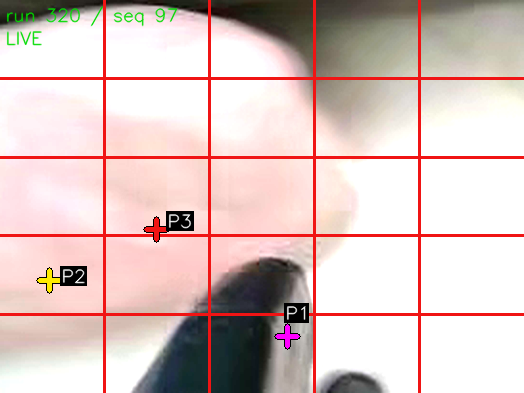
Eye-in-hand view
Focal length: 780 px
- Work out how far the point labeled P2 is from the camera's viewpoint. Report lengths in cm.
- Around 41.8 cm
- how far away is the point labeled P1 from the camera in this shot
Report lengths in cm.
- Around 8.0 cm
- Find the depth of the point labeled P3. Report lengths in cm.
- Around 38.4 cm
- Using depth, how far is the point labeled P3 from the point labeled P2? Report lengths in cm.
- Around 7.4 cm
